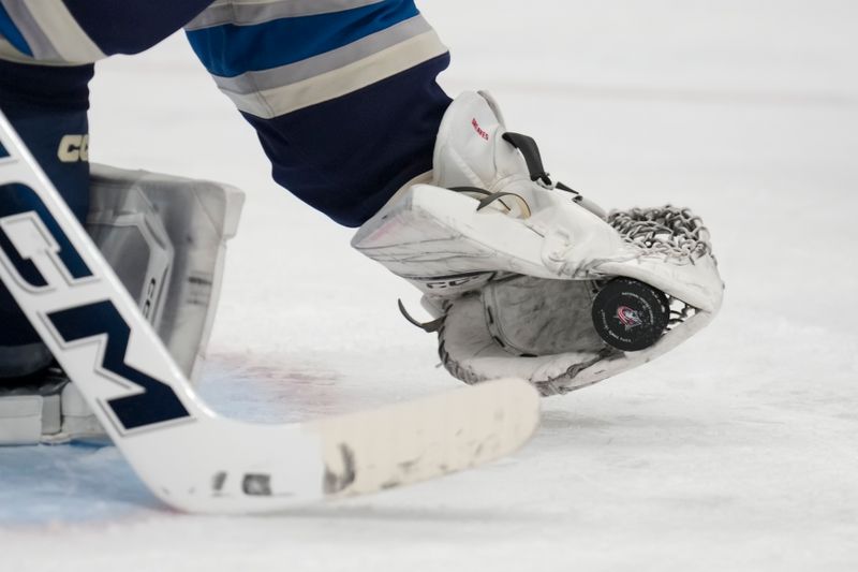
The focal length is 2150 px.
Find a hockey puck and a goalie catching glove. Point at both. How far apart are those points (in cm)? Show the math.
Hockey puck: at (630, 314), depth ≈ 210.3 cm
Goalie catching glove: at (538, 263), depth ≈ 213.2 cm
Gap in the image plane ≈ 10.1 cm
Depth gap = 213.2 - 210.3 = 2.9 cm
Total distance = sqrt(gap in the image plane^2 + depth gap^2) = sqrt(10.1^2 + 2.9^2) = 10.5 cm
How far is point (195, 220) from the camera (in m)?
2.090
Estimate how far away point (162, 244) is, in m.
2.102
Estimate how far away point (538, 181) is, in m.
2.223
